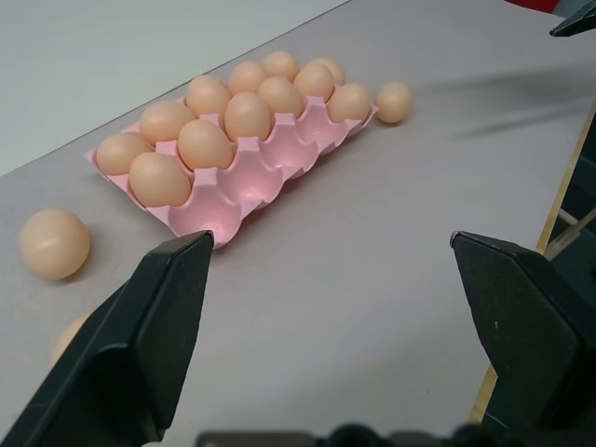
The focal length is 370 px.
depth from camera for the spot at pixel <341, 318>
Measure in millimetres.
Around 230mm.
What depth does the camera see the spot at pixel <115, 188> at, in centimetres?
About 28.7cm from the camera.
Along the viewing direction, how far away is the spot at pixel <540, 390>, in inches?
Roughly 2.6in.
